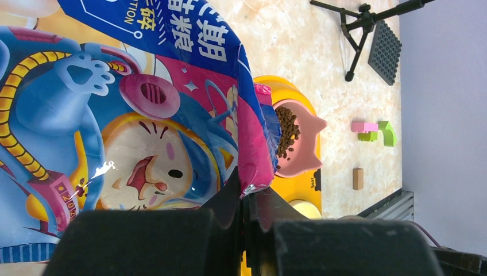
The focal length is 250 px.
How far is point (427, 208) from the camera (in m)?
0.780
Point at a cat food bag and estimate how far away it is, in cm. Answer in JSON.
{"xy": [137, 116], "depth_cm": 17.3}
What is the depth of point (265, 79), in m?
0.422
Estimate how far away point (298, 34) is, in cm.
46.8
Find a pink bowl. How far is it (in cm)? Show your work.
Pixel: (303, 162)
Edge pixels: (299, 102), (302, 172)
Size in pixels = √((302 − 299)² + (172 − 102)²) = 70 px
Actual size ≈ 12.0 cm
Distance from the camera = focal length × actual size / size in pixels = 250 × 12.0 / 70 = 42.9 cm
